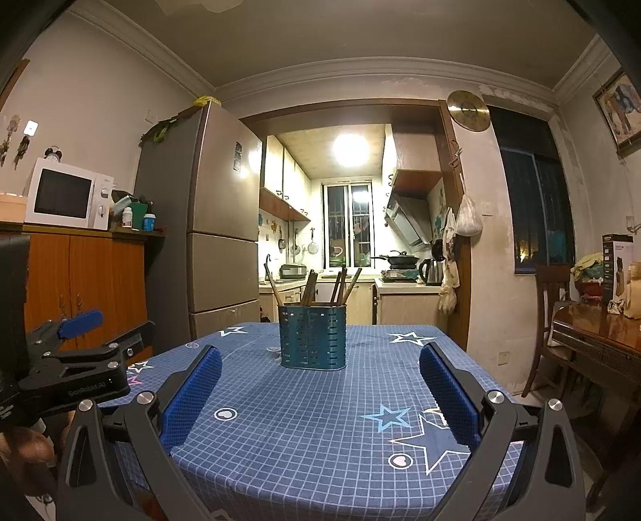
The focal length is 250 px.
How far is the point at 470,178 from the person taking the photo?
128.9cm

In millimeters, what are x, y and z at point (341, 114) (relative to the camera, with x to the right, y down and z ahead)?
(164, -1166, 1539)

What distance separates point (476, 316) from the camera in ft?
4.263

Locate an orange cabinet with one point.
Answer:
(88, 277)

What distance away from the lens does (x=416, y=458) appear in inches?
7.97

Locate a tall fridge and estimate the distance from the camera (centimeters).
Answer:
(224, 225), 114.0 centimeters

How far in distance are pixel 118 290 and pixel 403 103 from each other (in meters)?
1.972

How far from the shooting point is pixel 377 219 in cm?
360.5

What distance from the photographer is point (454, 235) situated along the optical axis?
136.4 cm

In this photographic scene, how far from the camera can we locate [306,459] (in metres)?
0.220

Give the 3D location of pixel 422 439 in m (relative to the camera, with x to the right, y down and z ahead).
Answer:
(0.126, 0.206, 0.235)

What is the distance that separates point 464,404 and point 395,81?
79.45 inches

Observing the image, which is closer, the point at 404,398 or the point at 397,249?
the point at 404,398

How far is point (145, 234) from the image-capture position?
0.880 metres

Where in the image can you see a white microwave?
(68, 194)

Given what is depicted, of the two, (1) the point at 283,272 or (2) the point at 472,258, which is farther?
(1) the point at 283,272

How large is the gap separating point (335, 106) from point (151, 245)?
147.8 centimetres

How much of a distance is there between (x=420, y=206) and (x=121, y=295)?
241.4 centimetres

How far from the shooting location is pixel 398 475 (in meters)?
0.181

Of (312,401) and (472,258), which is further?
(472,258)
